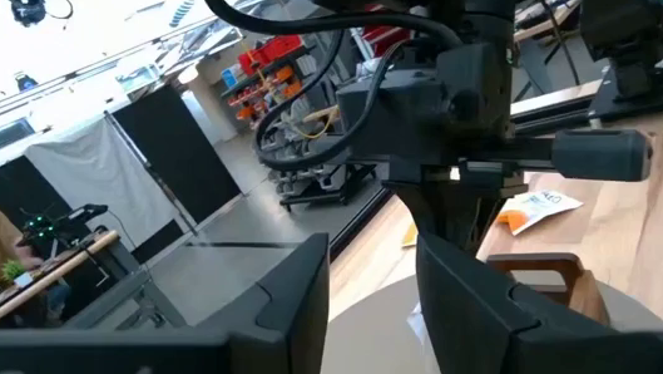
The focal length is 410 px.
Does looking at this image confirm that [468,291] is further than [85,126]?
No

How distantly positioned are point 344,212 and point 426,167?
2932 millimetres

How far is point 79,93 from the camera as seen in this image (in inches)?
174.63

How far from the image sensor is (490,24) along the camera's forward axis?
0.667 feet

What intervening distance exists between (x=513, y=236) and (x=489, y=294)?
42.0 centimetres

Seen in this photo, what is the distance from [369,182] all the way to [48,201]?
3103 millimetres

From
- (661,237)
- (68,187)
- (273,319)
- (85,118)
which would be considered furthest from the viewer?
(85,118)

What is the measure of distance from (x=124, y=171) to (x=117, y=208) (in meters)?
0.42

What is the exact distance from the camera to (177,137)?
475.8 centimetres

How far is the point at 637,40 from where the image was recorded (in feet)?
1.60

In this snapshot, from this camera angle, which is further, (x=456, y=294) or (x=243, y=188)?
(x=243, y=188)

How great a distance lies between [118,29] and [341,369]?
5.26 metres

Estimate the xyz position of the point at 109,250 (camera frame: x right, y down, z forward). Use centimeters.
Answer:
(-133.2, 38.0, 244.8)

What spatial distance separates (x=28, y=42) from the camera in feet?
13.10

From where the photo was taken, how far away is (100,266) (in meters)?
2.46

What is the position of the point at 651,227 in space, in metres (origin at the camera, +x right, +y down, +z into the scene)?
(0.287, 0.037, 0.356)

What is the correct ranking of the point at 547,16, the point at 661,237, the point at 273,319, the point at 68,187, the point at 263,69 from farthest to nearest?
the point at 68,187 → the point at 263,69 → the point at 547,16 → the point at 661,237 → the point at 273,319

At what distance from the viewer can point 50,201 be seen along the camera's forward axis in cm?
393.9

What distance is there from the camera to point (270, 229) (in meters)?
3.73

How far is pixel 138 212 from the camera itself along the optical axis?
4.47m

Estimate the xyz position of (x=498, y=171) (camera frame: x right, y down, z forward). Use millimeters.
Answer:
(86, -8, 206)

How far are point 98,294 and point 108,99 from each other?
9.323 ft

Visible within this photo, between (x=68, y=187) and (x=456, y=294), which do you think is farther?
(x=68, y=187)
